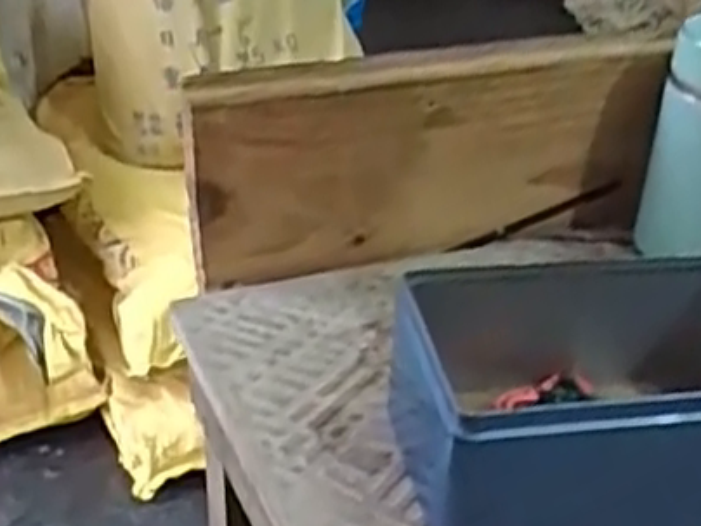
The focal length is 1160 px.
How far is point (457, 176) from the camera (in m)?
0.53
